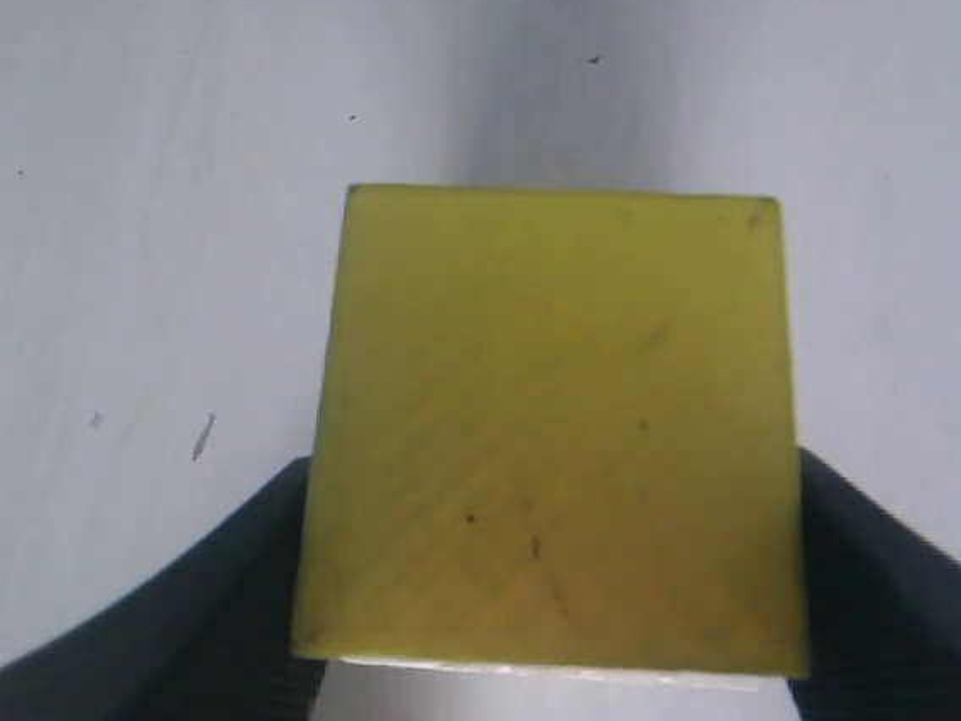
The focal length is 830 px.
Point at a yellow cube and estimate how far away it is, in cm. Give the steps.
Location: (554, 466)
Opposite edges: (320, 420), (792, 436)
Apparent span = √((792 - 320)² + (436 - 420)²) = 472 px
Physical span ≈ 5.8 cm
Distance = focal length × physical span / apparent span = 830 × 5.8 / 472 = 10.2 cm
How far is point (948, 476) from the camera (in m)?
0.246
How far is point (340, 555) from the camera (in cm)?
9.3
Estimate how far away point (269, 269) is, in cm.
26.4
